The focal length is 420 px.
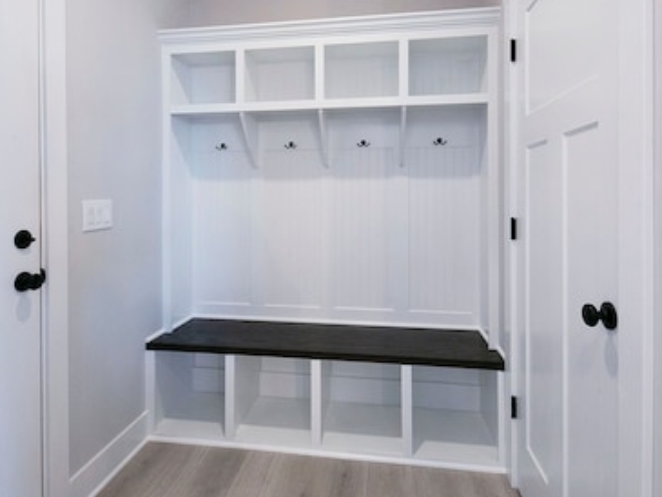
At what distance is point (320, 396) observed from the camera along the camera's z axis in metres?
2.06

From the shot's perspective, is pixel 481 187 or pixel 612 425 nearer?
pixel 612 425

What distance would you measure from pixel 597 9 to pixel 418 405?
208 centimetres

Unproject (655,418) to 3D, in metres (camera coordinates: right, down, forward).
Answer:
(0.65, 0.33, 0.89)

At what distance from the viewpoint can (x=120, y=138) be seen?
1826mm

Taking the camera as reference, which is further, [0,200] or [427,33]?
[427,33]

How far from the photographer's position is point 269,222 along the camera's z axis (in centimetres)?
242

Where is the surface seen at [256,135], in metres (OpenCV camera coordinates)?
(-0.43, -0.67, 2.34)

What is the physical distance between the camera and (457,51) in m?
2.11

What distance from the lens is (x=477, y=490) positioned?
1.86 meters

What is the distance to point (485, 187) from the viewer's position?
2.17 metres

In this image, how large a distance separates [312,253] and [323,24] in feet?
4.02

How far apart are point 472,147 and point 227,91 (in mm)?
1424

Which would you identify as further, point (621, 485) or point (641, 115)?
point (621, 485)

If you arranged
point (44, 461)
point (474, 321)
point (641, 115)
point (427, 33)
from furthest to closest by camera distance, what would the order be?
1. point (474, 321)
2. point (427, 33)
3. point (44, 461)
4. point (641, 115)

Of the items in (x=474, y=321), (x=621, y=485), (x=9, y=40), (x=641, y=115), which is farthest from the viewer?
(x=474, y=321)

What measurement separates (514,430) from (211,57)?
233 centimetres

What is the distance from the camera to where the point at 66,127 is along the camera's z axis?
1501mm

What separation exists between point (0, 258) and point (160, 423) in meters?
1.27

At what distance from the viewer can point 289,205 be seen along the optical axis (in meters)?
2.40

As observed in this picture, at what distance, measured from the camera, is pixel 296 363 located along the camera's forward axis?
2521 mm

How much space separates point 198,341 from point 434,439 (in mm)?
1245

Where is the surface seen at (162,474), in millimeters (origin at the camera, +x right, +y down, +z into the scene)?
(-735, 959, 1935)
